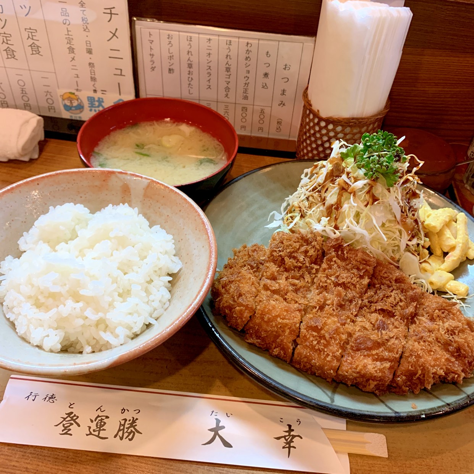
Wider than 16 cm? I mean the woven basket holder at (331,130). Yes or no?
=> No
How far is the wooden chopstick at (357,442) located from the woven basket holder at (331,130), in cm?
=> That's roughly 23 cm.
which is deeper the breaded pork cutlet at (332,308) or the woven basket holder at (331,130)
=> The woven basket holder, I'd say.
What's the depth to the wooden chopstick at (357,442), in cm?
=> Close to 33 cm.
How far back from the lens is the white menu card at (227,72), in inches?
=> 18 in or so.
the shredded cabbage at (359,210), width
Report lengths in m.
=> Around 0.10 m, I'd say.
